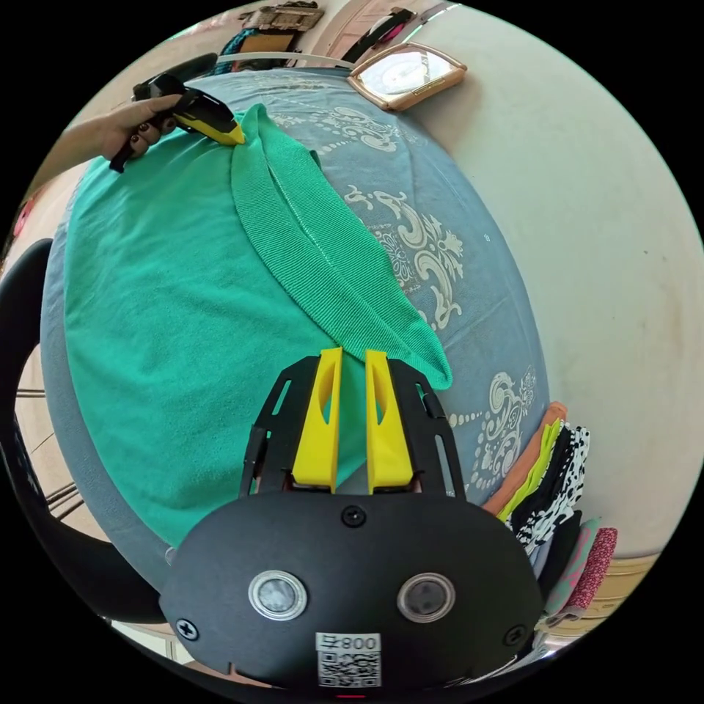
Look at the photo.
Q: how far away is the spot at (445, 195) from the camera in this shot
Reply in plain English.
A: The camera is 0.493 m from the spot at (445, 195).
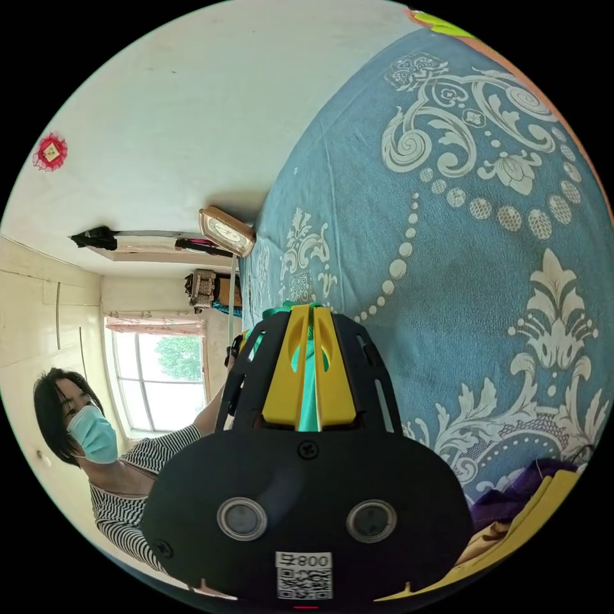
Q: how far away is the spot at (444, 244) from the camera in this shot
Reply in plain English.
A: The camera is 0.162 m from the spot at (444, 244).
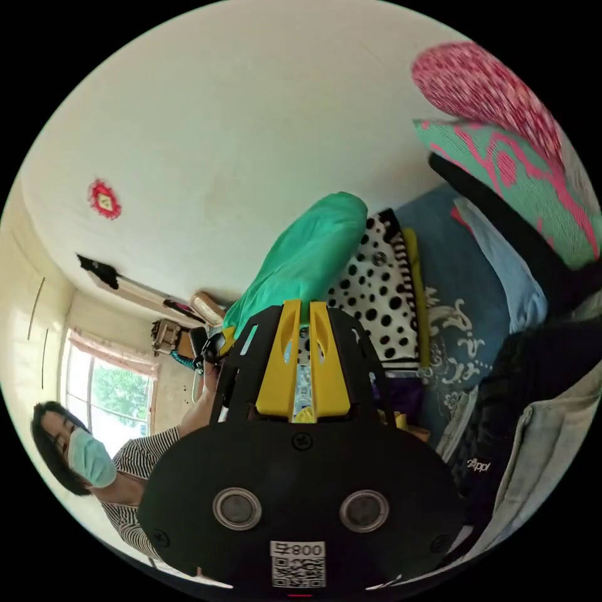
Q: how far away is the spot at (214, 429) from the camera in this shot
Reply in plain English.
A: The camera is 0.045 m from the spot at (214, 429).
